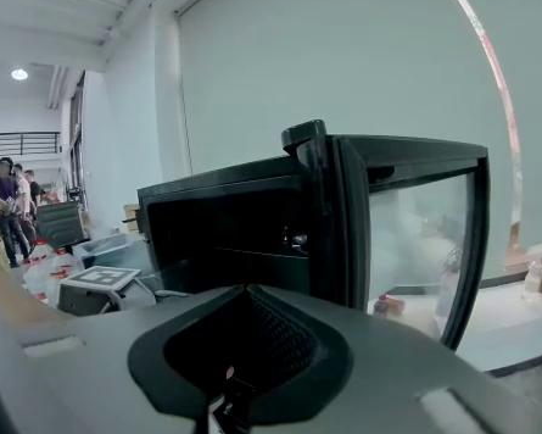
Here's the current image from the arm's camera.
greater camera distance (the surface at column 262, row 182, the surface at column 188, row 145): the surface at column 188, row 145
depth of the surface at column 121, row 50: 37.5in
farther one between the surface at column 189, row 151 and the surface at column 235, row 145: the surface at column 189, row 151
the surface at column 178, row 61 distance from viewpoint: 37.2in
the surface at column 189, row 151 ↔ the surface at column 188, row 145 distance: 1.7in
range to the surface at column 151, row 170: 39.2in
